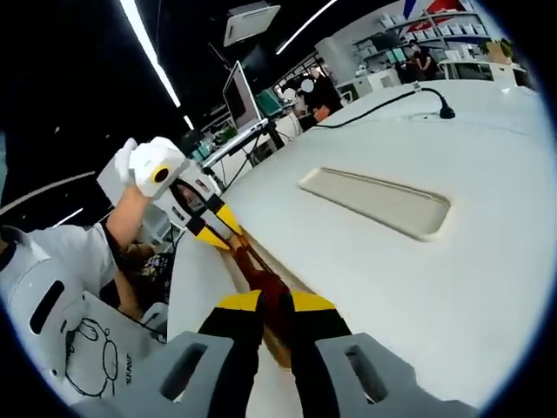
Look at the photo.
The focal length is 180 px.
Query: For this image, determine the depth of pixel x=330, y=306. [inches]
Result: 3.2 in
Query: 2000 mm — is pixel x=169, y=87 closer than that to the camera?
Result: no
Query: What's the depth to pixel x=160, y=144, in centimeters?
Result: 18.8 cm
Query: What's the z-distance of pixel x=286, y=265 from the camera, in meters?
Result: 0.185 m
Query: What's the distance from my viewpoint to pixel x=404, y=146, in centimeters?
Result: 22.4 cm
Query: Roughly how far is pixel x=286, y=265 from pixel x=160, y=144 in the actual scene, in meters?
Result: 0.211 m
